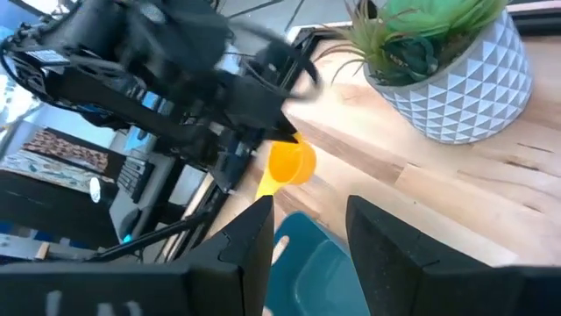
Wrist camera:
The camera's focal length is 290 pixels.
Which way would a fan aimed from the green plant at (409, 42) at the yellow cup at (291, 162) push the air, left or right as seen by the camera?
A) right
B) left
B
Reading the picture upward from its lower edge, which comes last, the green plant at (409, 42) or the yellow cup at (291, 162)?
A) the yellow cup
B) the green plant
B
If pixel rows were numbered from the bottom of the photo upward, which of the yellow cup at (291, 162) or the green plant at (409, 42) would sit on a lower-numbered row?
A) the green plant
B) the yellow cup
B
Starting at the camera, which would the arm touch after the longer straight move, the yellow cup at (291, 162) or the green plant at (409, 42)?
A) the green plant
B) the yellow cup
B
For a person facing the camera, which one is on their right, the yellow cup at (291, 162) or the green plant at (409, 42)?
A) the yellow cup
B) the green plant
A
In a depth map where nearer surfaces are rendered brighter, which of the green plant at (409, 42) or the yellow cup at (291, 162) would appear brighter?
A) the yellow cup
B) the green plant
B
